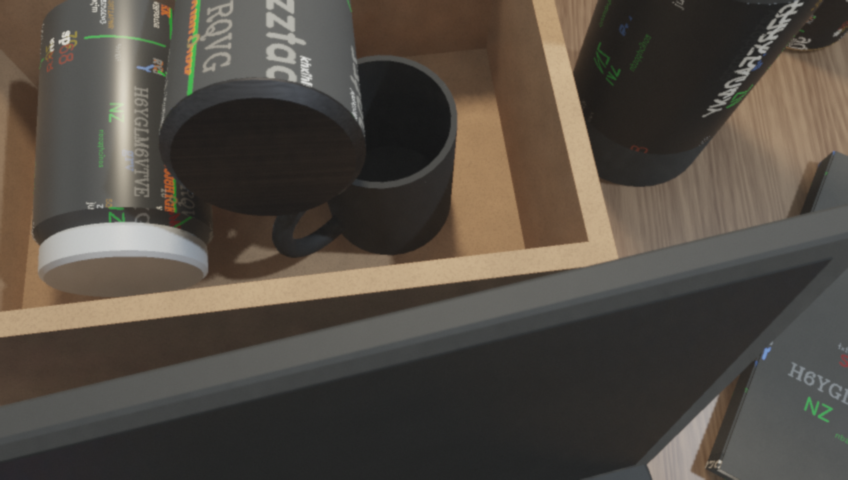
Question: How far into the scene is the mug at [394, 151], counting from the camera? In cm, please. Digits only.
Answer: 38.7

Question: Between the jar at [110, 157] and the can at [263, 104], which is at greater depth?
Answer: jar

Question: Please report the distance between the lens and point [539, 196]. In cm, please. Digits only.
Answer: 31.8

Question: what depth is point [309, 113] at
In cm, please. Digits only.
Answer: 21.9

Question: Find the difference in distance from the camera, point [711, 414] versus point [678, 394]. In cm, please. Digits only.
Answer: 12.3

